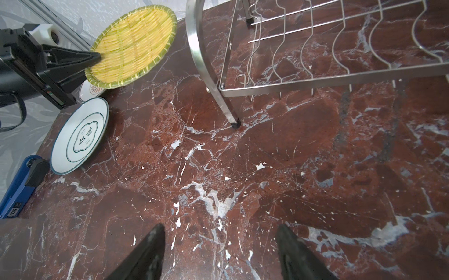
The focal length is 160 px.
Q1. Which way and how far, horizontally and vertically, to line the fingers up with the dish rack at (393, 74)?
A1. Right by 13.8cm, up by 7.6cm

Q2. how far forward must the claw go to be level with the dish rack
A2. 6.9cm

